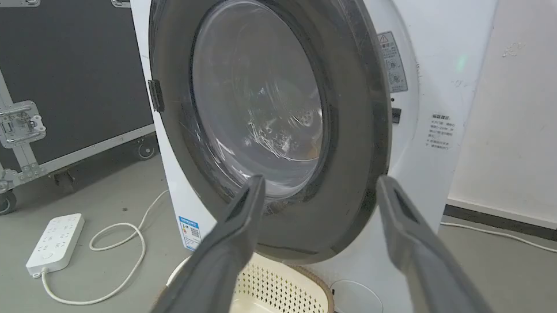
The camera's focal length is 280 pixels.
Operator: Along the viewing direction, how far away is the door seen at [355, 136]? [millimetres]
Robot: 293
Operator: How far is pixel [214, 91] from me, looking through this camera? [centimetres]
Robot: 55.9
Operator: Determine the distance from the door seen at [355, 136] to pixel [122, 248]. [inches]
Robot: 33.8
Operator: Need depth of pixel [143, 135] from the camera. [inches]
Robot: 53.9
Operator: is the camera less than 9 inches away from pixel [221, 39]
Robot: No
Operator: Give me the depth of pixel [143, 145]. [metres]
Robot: 1.437
